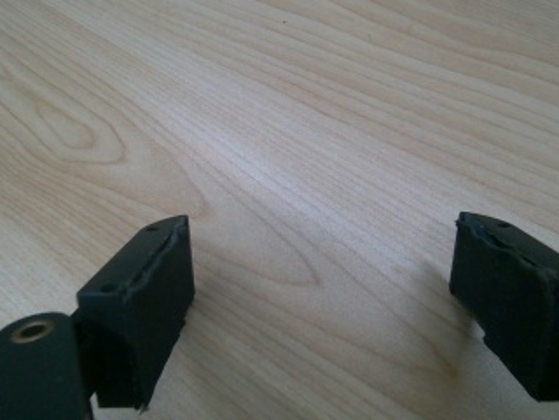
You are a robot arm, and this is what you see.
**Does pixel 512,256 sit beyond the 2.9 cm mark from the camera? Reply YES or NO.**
YES

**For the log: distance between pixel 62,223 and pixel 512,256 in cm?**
11.9 cm

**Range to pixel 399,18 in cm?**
16.4 cm

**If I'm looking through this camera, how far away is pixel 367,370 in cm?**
9.7 cm

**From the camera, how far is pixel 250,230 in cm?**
11.5 cm

